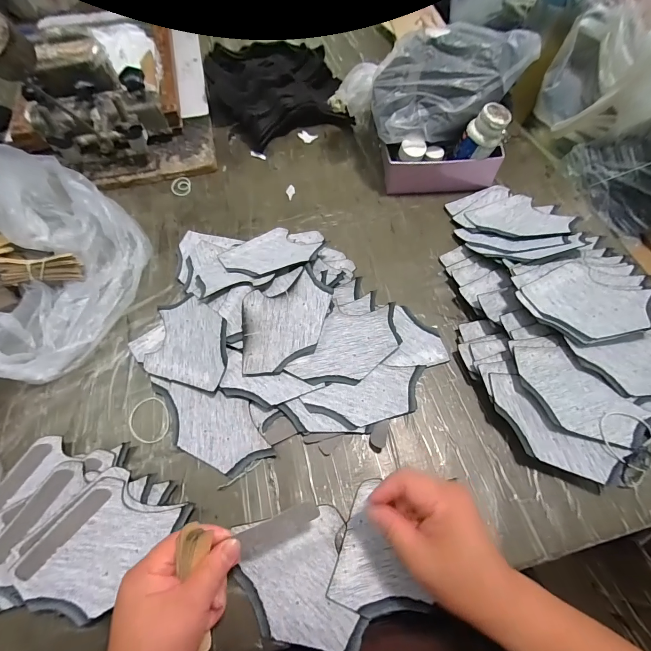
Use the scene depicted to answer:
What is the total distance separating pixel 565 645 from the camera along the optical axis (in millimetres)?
232

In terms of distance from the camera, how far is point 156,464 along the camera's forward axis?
1.207 ft

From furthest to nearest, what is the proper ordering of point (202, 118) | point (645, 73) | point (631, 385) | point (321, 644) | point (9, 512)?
point (202, 118) > point (645, 73) > point (631, 385) > point (9, 512) > point (321, 644)

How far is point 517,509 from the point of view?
33.6 centimetres

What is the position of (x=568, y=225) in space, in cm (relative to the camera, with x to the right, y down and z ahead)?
(33.4, -13.8, 47.3)

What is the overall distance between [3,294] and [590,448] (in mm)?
724

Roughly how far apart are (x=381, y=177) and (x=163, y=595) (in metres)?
0.585

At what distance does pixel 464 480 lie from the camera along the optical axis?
354mm

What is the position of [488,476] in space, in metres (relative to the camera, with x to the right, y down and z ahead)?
(0.167, 0.155, 0.353)

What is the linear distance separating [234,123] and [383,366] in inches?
21.57

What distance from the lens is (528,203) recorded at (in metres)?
0.513

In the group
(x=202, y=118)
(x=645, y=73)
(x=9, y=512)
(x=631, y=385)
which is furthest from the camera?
(x=202, y=118)

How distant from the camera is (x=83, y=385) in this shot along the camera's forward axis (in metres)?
0.413

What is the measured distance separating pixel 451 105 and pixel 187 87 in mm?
511

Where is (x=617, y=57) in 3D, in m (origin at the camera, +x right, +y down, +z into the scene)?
(0.431, -0.396, 0.508)

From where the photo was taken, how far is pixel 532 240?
457 mm

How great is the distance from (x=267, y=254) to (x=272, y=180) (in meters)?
0.180

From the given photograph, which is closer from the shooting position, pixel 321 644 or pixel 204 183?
pixel 321 644

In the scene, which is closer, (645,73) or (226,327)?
(226,327)

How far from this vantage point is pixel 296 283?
17.09 inches

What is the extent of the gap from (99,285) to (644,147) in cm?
78.9

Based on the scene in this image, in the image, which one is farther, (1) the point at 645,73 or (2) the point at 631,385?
(1) the point at 645,73

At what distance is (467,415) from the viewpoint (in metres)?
0.385
